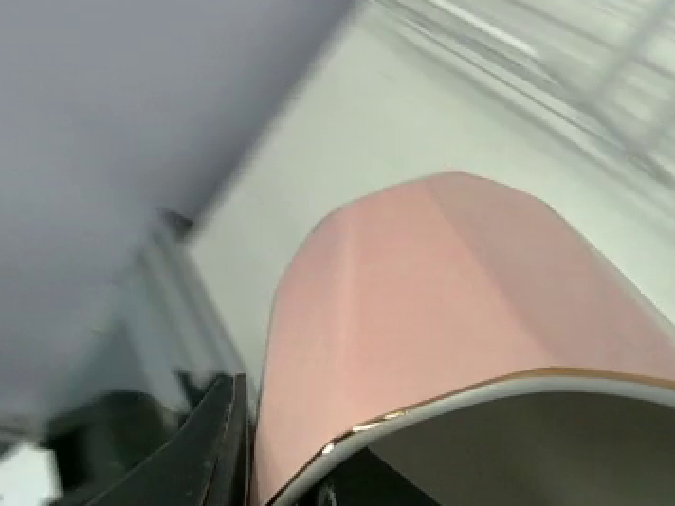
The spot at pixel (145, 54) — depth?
About 59.1cm.

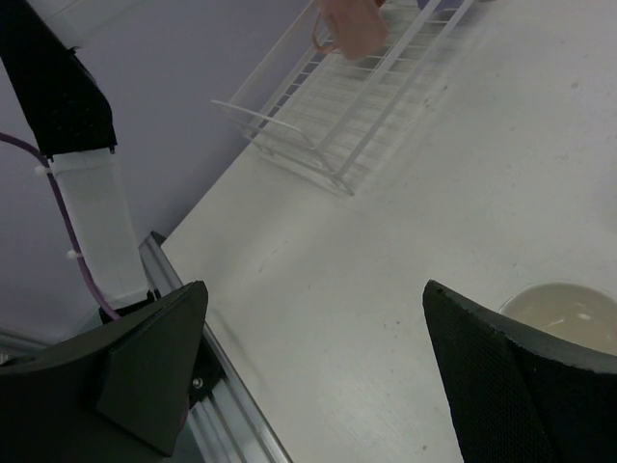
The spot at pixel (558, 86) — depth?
About 45.2cm.

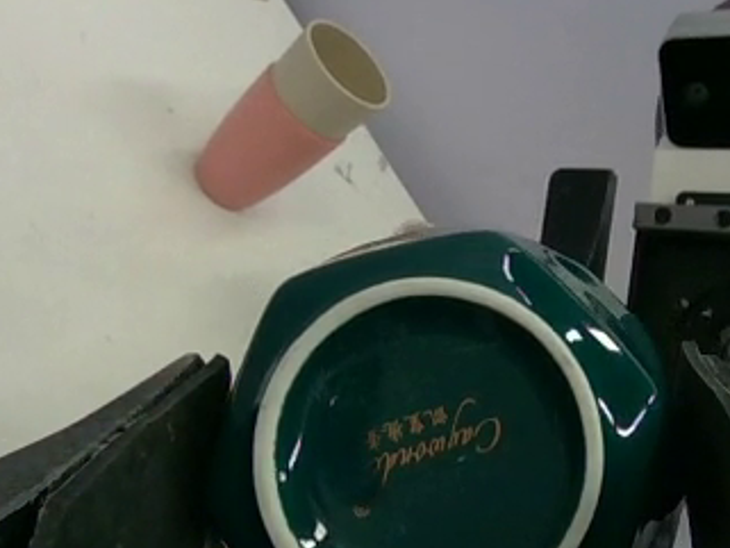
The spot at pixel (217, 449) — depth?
About 13.1cm.

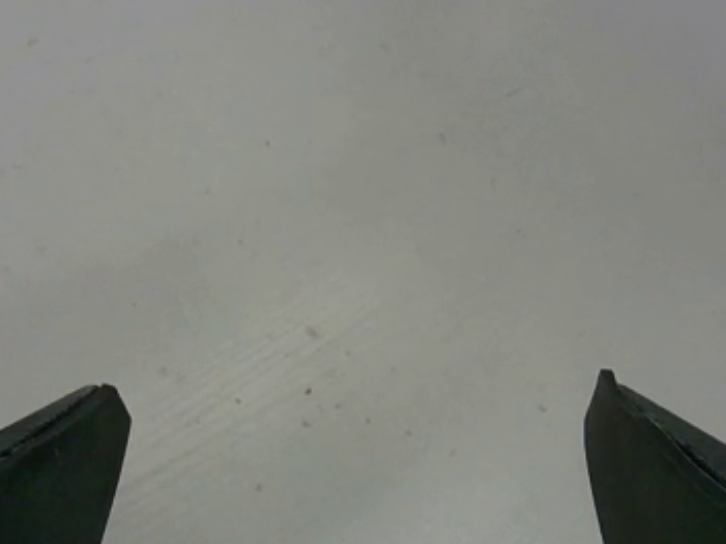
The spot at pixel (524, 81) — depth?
About 49.2cm.

